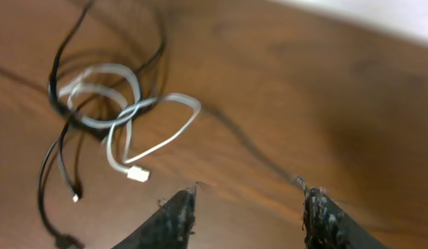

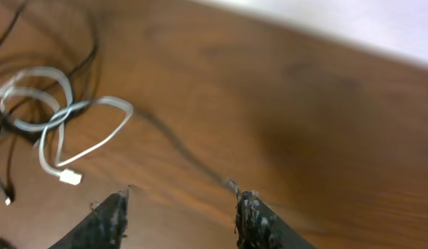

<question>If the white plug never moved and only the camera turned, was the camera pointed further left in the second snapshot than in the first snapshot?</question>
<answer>no</answer>
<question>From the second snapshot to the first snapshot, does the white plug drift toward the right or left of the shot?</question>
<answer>right</answer>
